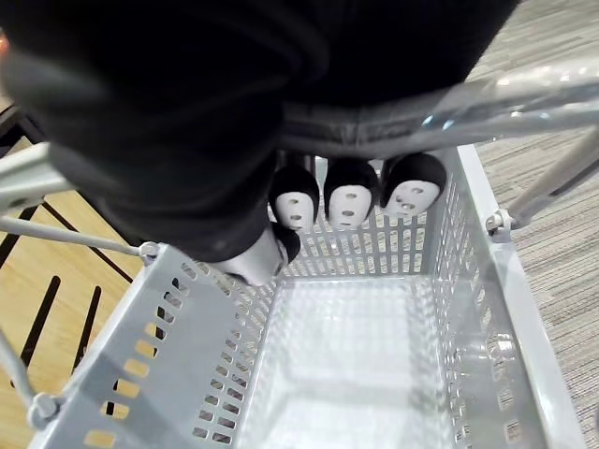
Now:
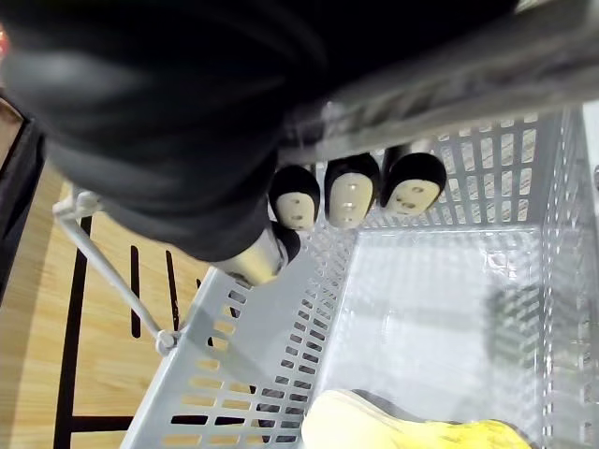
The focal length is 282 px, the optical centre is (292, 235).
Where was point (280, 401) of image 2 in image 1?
out of view
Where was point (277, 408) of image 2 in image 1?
out of view
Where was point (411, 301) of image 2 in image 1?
[343, 423]
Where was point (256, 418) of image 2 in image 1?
out of view
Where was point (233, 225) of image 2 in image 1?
on the gripper
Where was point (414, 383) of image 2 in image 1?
out of view
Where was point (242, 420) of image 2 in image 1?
out of view
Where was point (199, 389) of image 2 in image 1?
out of view
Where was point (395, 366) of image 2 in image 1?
out of view
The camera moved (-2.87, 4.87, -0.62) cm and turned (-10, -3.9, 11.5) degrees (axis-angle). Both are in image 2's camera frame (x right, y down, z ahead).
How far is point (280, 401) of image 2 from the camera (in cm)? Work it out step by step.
In image 1: out of view, so can't triangulate
Depth ≈ 27.6 cm
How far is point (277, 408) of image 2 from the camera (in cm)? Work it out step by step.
In image 1: out of view, so can't triangulate
Depth ≈ 27.3 cm
